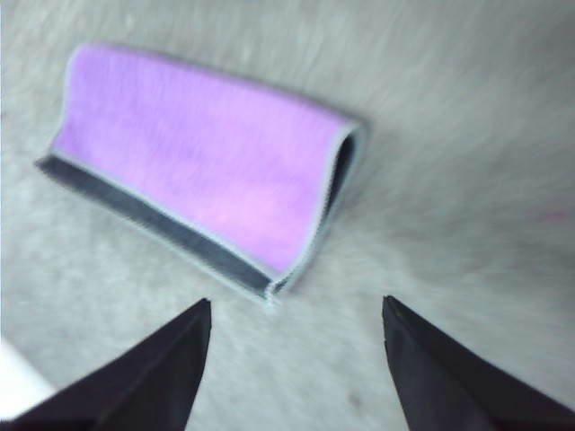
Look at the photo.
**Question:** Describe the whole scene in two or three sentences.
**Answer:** A folded purple cloth with grey edging and a dark underside lies on a mottled grey surface. Two black gripper fingers reach in from the bottom edge, and part of something white shows in the lower left corner. The picture is rather blurry, with a faint pinkish spot near the right edge.

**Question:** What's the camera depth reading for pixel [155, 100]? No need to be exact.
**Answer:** 29 centimetres

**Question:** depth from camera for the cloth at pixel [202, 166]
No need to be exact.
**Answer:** 27 centimetres

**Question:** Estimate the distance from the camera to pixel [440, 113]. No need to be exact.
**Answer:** 21 centimetres

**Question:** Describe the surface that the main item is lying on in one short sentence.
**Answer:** It is lying on a grey, slightly mottled surface.

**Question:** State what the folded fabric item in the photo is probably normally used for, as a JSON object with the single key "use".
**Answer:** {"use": "wiping or cleaning surfaces"}

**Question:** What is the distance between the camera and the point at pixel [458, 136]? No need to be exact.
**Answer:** 21 centimetres

